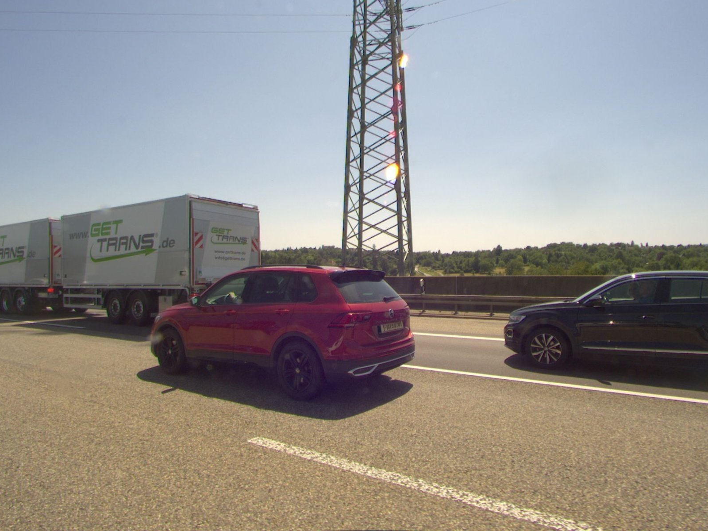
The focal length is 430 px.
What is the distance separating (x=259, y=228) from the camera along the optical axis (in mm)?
14031

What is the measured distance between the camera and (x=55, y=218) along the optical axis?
17.2m

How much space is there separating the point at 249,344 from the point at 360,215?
4599 centimetres

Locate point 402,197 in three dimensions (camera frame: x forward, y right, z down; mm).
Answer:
(49674, 5637, -7530)

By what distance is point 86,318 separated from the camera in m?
15.9

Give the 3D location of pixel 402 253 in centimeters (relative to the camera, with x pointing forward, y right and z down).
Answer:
(4397, 498, -118)

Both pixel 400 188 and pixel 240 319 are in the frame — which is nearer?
pixel 240 319

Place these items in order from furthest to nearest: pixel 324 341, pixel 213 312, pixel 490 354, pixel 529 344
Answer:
pixel 490 354
pixel 529 344
pixel 213 312
pixel 324 341

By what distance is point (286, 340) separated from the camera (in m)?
5.57

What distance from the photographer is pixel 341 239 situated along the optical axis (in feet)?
150

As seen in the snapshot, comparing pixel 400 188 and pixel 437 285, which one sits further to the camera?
pixel 400 188

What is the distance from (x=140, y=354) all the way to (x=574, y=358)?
7.99 m

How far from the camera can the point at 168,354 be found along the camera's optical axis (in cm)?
684

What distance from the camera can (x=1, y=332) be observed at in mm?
12255

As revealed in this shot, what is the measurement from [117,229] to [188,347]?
9401 millimetres

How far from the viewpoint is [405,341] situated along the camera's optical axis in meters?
5.67

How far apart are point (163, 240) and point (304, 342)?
9059mm

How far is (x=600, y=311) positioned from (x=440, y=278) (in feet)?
35.7

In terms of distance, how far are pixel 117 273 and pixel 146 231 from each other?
2.00m

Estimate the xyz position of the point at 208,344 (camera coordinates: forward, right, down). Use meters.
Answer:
(6.27, -2.08, 1.09)

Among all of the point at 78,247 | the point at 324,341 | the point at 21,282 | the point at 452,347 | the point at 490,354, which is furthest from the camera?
the point at 21,282

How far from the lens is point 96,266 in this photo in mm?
14913

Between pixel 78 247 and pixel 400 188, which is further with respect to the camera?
pixel 400 188
